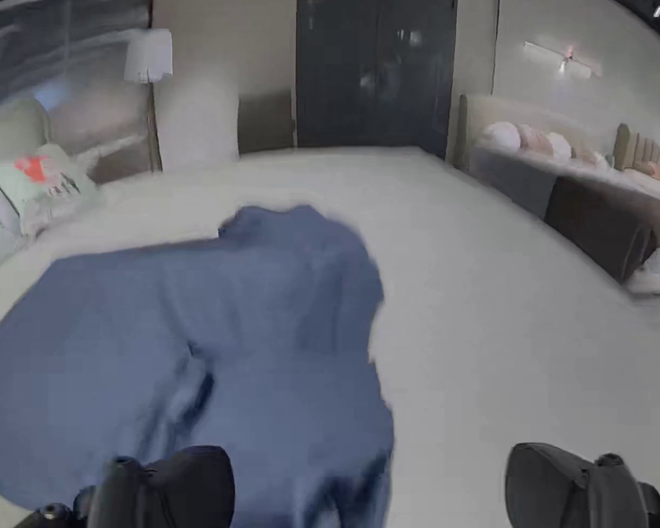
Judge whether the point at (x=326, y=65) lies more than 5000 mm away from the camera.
Nope.
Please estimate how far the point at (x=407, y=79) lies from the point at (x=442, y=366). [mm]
2979 mm.
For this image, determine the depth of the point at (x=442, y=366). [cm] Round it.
24 cm.
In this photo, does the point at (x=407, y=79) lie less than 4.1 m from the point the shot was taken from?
Yep.
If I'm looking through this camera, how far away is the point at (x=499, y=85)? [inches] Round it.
97 in.
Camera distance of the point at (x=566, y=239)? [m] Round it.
1.33 m.
